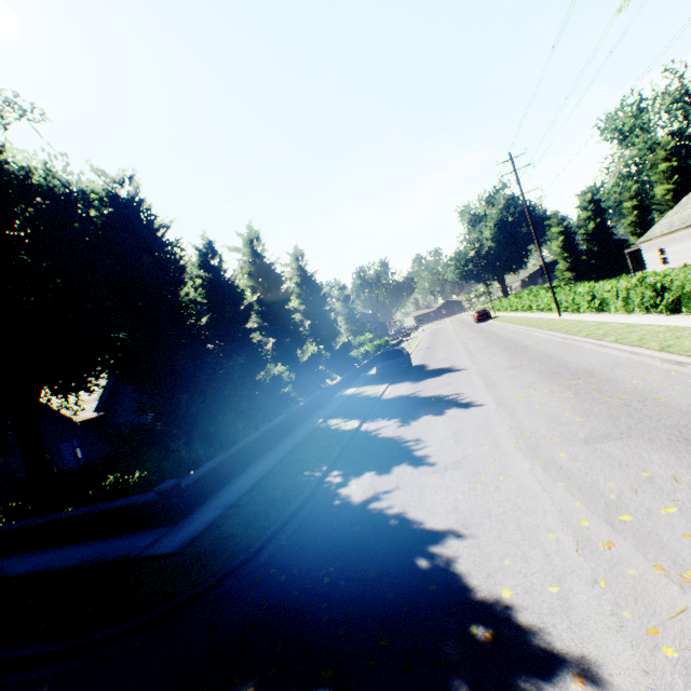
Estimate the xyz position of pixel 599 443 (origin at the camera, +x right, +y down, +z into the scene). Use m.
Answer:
(4.34, 1.67, 5.90)

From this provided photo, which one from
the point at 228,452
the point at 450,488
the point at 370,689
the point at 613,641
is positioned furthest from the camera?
the point at 228,452

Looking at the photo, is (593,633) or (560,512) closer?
(593,633)

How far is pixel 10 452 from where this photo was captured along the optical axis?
2467cm

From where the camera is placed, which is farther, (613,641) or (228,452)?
(228,452)

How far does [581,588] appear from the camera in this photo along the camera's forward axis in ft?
10.9

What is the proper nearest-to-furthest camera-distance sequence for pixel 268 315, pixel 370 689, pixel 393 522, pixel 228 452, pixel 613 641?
pixel 613 641 < pixel 370 689 < pixel 393 522 < pixel 228 452 < pixel 268 315

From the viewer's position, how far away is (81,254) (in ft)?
40.7

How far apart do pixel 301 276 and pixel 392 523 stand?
836 inches

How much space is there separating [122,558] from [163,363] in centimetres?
544

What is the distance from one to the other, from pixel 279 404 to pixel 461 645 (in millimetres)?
13211

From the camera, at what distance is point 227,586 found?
202 inches

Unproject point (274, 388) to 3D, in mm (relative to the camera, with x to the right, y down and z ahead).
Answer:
(-3043, 1835, 14867)

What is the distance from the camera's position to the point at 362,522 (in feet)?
18.9

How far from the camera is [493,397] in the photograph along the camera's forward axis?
10.4 metres

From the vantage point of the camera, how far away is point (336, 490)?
291 inches

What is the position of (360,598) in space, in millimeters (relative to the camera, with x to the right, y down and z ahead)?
(172, 2989, 4078)

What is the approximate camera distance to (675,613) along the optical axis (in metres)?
2.83

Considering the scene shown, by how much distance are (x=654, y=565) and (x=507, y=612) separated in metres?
1.48

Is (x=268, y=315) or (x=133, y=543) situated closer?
(x=133, y=543)

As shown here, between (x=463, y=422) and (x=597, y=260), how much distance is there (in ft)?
184

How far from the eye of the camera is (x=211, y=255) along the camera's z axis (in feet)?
52.8

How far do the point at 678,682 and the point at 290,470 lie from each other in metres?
7.98
